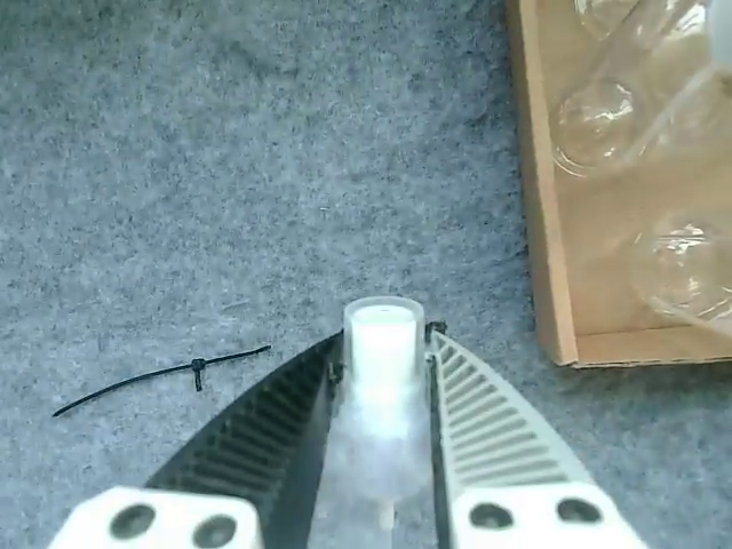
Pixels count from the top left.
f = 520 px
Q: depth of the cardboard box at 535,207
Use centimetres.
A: The distance from the camera to the cardboard box at 535,207 is 17.5 cm.
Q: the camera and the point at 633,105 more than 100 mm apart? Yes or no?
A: yes
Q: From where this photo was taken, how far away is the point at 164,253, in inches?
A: Along the camera's viewing axis, the point at 164,253 is 9.0 in out.
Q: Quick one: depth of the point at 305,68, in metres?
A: The distance between the lens and the point at 305,68 is 0.213 m.
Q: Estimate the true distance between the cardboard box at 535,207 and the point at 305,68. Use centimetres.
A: The cardboard box at 535,207 and the point at 305,68 sit about 10.9 cm from each other.
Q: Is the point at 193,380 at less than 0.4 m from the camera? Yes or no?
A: yes
